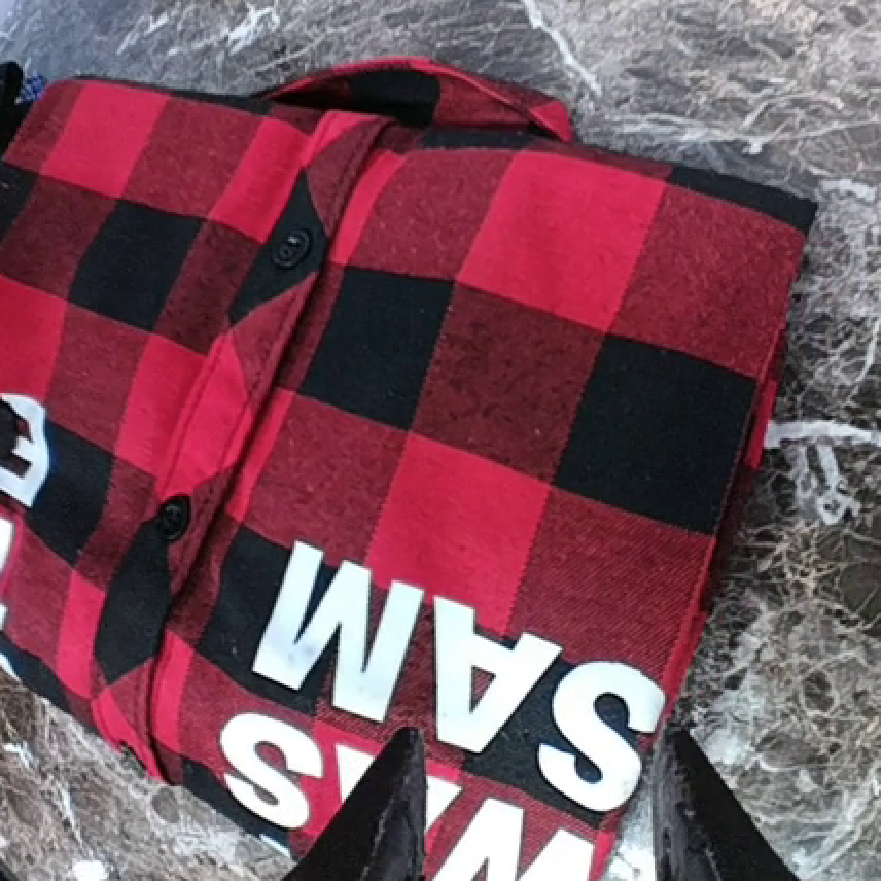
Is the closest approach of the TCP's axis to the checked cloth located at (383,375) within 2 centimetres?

No

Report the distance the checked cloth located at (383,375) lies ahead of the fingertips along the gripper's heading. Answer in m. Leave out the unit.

0.099

